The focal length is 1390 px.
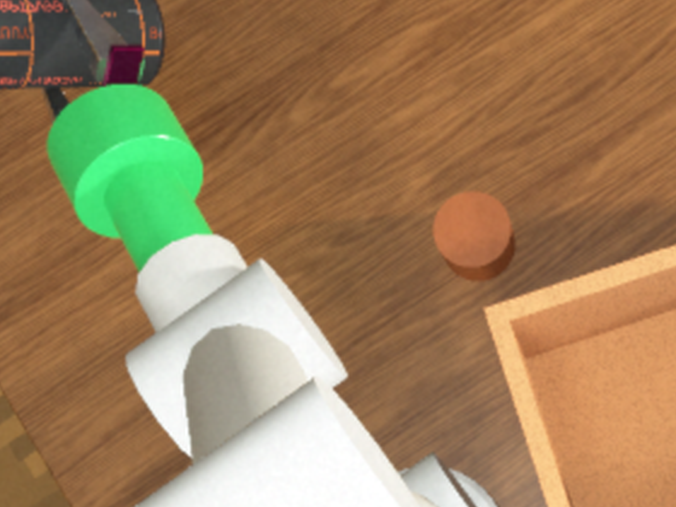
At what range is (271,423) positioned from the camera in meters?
0.50

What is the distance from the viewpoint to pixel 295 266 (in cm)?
96.1

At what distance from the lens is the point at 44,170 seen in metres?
1.01

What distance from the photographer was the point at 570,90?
95.1cm

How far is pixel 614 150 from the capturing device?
93.7 centimetres

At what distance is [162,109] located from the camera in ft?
2.73
